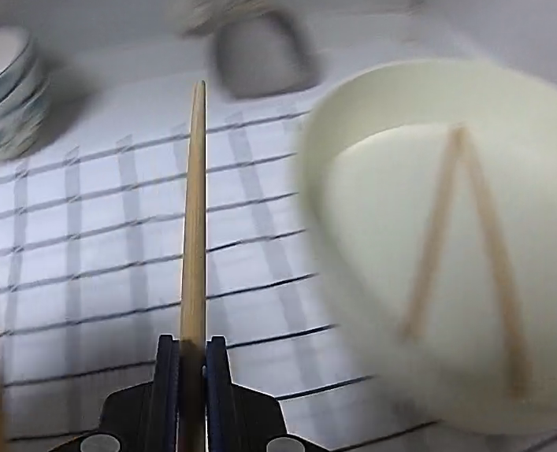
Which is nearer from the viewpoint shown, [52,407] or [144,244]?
[52,407]

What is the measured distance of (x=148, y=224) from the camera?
1.140 feet

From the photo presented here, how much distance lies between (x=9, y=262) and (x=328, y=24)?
0.41m

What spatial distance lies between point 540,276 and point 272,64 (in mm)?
293

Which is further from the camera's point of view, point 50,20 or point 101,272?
point 50,20

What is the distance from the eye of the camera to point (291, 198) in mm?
365

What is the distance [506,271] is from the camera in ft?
0.96

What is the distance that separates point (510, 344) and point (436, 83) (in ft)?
0.70

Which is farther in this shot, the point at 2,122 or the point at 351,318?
the point at 2,122

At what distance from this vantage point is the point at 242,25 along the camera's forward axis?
410mm

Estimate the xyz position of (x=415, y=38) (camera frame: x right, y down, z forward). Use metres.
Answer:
(0.174, -0.225, 0.547)

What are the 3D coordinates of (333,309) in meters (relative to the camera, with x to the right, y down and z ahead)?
(0.029, 0.042, 0.244)

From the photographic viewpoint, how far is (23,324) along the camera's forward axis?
0.939ft

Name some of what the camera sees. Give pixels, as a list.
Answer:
- cream plastic basin (344,257)

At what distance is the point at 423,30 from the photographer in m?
0.53

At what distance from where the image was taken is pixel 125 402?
89 mm

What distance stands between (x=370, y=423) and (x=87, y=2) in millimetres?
441

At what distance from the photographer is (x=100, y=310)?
0.975ft
